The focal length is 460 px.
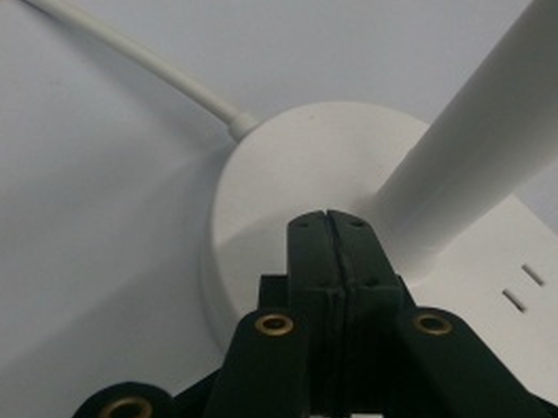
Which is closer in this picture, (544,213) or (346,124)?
(346,124)

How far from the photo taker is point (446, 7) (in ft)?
0.809

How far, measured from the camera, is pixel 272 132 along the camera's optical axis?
138 mm

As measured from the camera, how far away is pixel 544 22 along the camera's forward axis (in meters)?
0.068

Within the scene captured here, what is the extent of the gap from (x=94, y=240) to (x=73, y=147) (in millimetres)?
35

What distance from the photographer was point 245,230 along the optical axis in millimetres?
121

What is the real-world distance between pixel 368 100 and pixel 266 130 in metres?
0.077

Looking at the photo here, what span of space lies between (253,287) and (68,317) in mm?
55

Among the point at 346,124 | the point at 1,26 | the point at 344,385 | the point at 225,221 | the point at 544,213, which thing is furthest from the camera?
the point at 544,213

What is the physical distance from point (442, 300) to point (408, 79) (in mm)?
121

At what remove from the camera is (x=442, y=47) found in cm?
22.9

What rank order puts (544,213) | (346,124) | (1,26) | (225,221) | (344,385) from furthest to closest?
(544,213), (1,26), (346,124), (225,221), (344,385)

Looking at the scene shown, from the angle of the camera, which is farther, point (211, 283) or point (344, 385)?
point (211, 283)

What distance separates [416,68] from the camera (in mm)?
216

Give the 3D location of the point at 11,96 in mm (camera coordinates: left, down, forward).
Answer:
(90, -38, 156)

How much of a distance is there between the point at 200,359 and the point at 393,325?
75mm

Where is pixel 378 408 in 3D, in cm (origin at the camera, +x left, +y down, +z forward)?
(-1.7, 3.4, 7.7)

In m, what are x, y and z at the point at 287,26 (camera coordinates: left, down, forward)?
(-0.004, -0.082, 0.209)

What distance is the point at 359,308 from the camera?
0.247 feet

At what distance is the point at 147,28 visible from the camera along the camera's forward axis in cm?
18.8

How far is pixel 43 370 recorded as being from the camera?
11.9 centimetres

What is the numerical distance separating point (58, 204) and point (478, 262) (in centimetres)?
12.8

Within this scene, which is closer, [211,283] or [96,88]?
[211,283]
